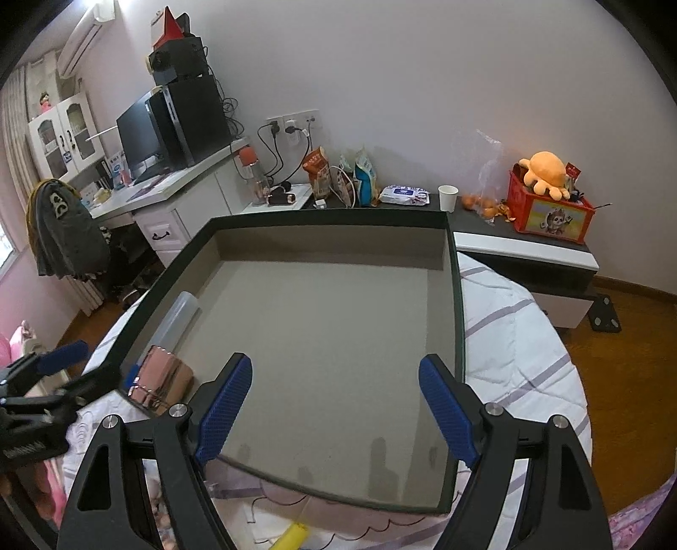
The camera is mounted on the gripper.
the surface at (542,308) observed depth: 74.3 centimetres.
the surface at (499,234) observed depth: 74.3 centimetres.
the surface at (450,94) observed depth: 65.9 centimetres.
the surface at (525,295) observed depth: 20.7 centimetres.
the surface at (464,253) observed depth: 73.7 centimetres.
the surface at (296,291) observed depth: 25.8 centimetres.
